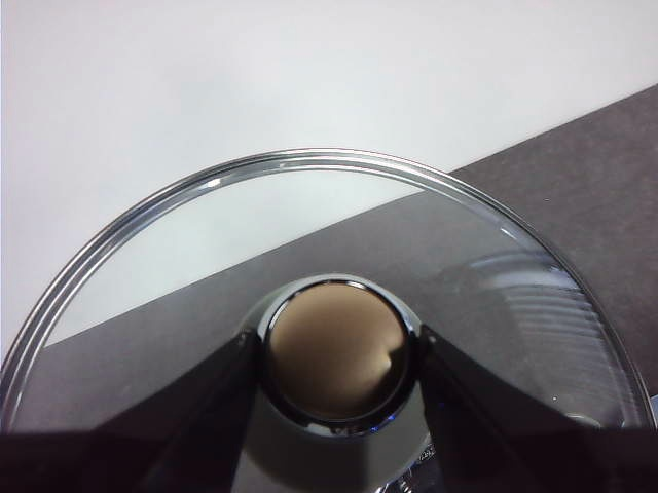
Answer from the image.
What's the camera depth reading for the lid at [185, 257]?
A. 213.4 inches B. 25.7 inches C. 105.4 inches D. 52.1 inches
B
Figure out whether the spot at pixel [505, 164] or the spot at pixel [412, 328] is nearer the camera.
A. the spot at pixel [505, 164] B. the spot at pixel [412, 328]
B
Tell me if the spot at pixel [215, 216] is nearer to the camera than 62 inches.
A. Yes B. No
A
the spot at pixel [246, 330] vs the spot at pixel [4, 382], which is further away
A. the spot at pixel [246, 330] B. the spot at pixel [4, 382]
B
